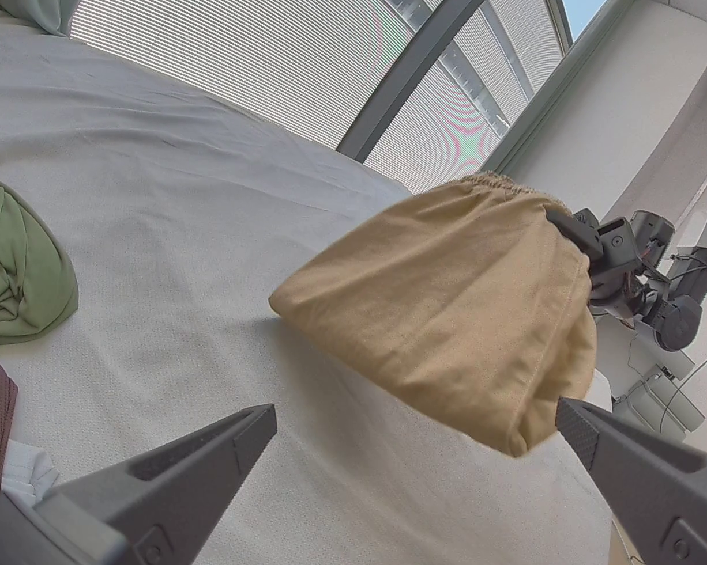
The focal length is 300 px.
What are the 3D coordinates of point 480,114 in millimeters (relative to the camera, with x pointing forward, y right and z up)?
(1573, 761, 1054)

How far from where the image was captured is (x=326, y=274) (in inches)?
9.39

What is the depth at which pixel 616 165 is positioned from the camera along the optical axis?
1397 mm

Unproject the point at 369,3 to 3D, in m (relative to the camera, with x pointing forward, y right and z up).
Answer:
(0.959, 0.015, 1.179)

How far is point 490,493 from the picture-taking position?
0.26 meters

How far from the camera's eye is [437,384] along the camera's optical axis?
0.14 metres

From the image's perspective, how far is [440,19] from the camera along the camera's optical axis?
1077 mm

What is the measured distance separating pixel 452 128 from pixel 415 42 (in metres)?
0.57

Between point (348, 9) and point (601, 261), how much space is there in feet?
4.45

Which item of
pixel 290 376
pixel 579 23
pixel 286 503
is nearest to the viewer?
pixel 286 503

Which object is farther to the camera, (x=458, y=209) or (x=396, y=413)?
(x=396, y=413)

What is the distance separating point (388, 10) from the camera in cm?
101.1

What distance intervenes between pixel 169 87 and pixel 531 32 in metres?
2.00

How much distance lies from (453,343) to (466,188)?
0.15 m

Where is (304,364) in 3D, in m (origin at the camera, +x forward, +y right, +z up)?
(0.287, -0.048, -0.079)

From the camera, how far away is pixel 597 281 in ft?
0.73

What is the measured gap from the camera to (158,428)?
17.3cm

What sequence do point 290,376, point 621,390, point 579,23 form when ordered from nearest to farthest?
point 290,376 → point 579,23 → point 621,390

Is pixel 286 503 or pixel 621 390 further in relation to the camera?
pixel 621 390

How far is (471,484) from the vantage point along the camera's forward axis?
0.850 feet

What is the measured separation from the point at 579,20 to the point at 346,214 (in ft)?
8.06

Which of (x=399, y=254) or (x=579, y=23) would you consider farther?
(x=579, y=23)

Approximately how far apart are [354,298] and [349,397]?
0.13 metres
